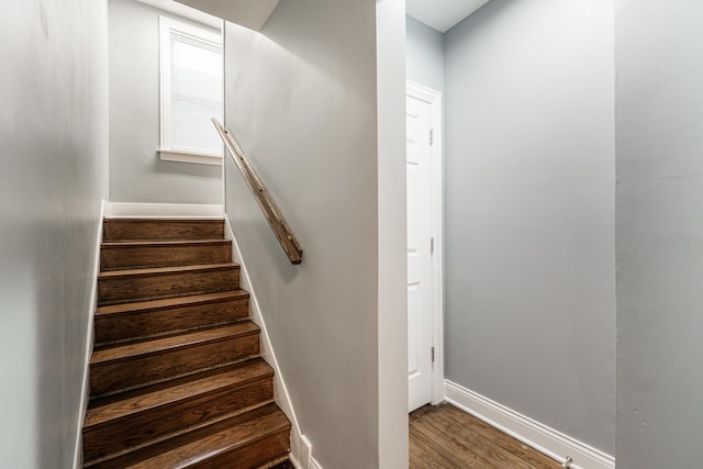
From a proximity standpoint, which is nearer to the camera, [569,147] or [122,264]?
[569,147]

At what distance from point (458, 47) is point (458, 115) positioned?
47cm

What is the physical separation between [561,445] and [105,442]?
7.43 feet

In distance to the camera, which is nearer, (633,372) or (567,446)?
(633,372)

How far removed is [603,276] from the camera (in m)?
1.50

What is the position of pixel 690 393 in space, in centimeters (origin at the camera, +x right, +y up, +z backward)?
(65, -31, -58)

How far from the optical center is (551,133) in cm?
169

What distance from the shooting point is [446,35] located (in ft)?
7.29

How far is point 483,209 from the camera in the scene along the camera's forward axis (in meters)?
2.02

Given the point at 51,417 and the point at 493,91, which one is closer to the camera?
the point at 51,417

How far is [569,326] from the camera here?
1614 mm

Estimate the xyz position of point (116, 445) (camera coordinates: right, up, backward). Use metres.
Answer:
(-1.09, -0.98, -1.40)

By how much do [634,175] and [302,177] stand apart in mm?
1269

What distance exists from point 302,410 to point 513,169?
185 centimetres

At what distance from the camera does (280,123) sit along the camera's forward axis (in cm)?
178

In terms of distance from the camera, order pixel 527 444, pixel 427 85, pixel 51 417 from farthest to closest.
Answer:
pixel 427 85 → pixel 527 444 → pixel 51 417

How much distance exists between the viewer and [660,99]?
0.62 meters

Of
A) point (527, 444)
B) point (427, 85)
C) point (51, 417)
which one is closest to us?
point (51, 417)

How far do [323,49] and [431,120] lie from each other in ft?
3.54

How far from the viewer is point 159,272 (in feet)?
6.89

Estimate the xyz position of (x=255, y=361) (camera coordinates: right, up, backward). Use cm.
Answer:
(-63, -83, -197)

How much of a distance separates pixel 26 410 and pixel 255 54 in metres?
2.19

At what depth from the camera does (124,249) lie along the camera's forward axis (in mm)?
2172
